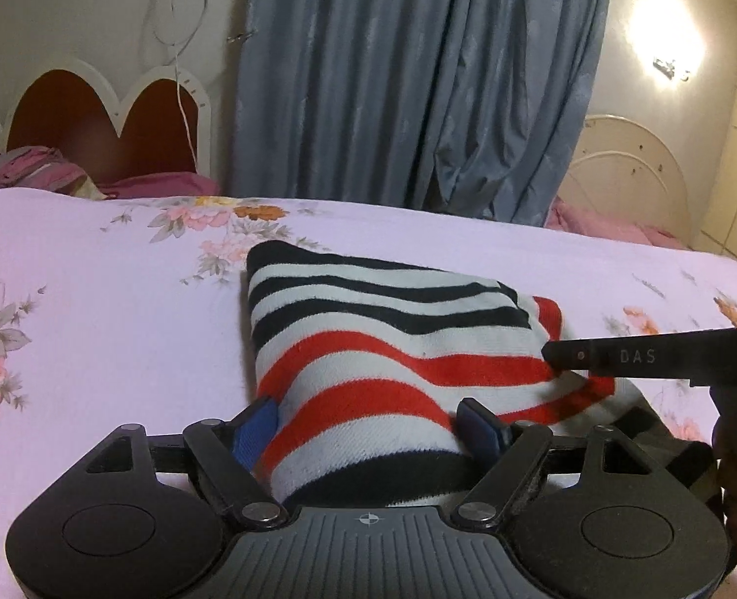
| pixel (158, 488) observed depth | 2.4 inches |
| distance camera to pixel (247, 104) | 46.8 inches |
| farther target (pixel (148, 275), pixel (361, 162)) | Pixel (361, 162) |
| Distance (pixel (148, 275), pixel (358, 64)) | 50.6 inches |
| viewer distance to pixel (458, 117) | 53.1 inches |
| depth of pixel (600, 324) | 11.8 inches |
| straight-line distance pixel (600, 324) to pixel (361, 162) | 50.0 inches |
